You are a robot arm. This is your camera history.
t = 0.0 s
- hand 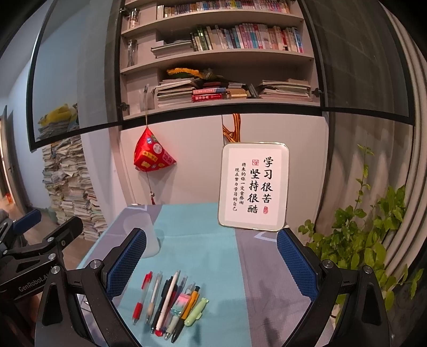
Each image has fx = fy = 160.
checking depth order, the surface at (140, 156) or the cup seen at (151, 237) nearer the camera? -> cup seen at (151, 237)
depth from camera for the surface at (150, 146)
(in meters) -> 0.644
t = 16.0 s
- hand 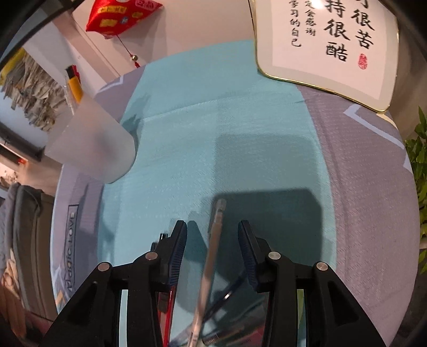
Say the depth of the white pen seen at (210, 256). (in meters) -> 0.122
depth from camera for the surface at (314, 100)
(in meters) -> 0.144
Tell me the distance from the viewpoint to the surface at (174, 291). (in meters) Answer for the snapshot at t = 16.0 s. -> 0.117
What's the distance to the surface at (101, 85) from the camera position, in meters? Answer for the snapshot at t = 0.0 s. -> 0.558
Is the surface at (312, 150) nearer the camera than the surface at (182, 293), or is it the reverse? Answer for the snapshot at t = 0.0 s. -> surface at (182, 293)
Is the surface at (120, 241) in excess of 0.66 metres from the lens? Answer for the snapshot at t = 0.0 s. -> No
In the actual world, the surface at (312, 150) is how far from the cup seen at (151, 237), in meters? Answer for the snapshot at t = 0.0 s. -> 0.778
